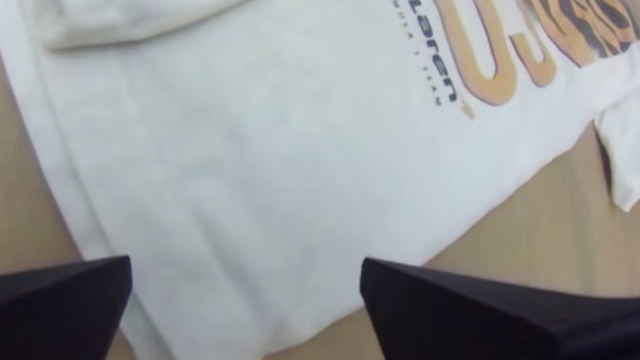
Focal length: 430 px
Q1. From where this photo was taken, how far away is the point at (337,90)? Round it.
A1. 18cm

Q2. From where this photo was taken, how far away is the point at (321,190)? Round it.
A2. 17cm

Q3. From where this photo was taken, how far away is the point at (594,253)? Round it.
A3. 30cm

